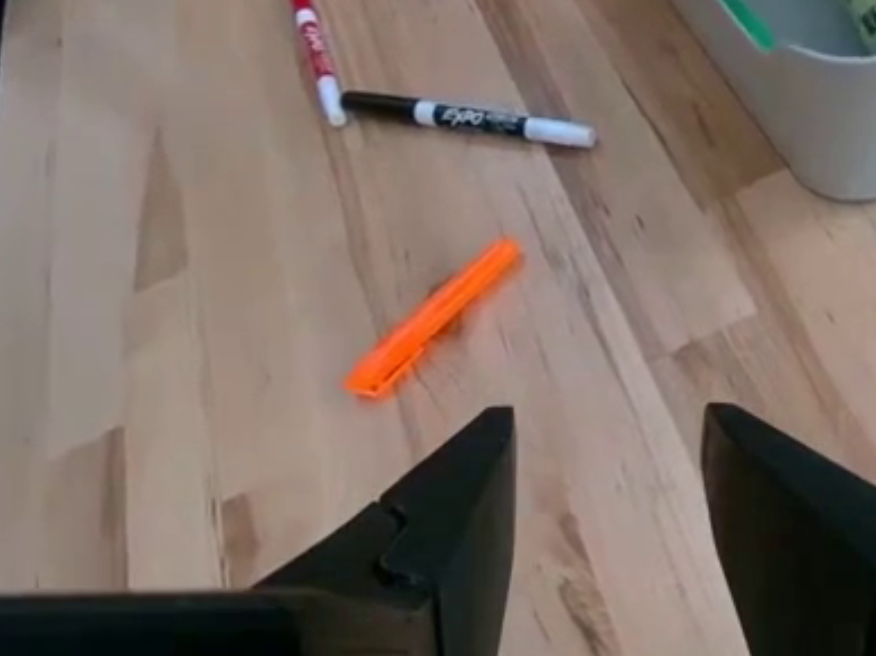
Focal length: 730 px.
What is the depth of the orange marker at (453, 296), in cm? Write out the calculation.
Physical span: about 8.5 cm
Edge pixels: (358, 392), (510, 240)
Apparent span = sqrt((510 - 358)^2 + (392 - 240)^2) = 215 px
Distance = focal length * physical span / apparent span = 730 * 8.5 / 215 = 28.9 cm
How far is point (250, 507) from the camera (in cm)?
28.6
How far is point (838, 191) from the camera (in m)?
0.259
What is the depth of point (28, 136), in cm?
45.2
